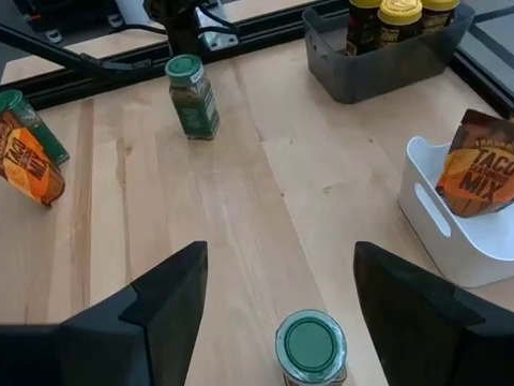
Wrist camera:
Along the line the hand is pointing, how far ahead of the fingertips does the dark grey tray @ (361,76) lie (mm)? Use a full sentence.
The axial distance from the jaws to the dark grey tray @ (361,76) is 376 millimeters.
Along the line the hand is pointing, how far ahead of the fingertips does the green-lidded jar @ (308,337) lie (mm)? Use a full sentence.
The axial distance from the jaws to the green-lidded jar @ (308,337) is 79 millimeters.
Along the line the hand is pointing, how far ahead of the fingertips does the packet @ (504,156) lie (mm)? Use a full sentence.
The axial distance from the jaws to the packet @ (504,156) is 193 millimeters.
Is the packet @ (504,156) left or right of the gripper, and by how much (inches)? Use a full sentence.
Taken left-right from the claw, the packet @ (504,156) is located 8.3 inches to the right.
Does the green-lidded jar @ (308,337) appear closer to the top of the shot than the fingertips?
Nope.
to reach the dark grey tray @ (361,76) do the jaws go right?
yep
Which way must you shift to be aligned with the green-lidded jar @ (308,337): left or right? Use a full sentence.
To center on the green-lidded jar @ (308,337), the arm must translate right.
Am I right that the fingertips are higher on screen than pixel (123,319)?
Yep.
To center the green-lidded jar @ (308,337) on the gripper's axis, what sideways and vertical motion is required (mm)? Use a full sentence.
Move the gripper 28 millimeters to the right and 107 millimeters down.
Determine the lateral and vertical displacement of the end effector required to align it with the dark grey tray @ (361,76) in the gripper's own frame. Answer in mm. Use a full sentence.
It's 135 millimeters to the right and 40 millimeters up in the gripper's frame.
